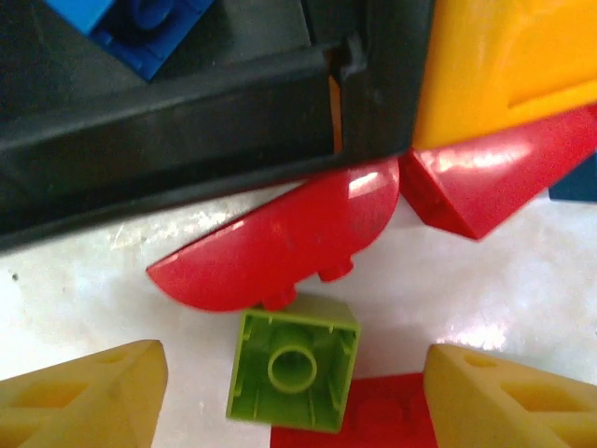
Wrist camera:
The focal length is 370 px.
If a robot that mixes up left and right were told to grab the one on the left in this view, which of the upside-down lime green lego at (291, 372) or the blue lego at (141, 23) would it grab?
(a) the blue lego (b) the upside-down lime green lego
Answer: b
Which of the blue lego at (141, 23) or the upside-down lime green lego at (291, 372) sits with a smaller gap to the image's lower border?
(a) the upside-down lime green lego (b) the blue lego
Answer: a
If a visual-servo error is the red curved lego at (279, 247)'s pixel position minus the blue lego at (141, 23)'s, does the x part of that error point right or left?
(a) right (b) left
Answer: a
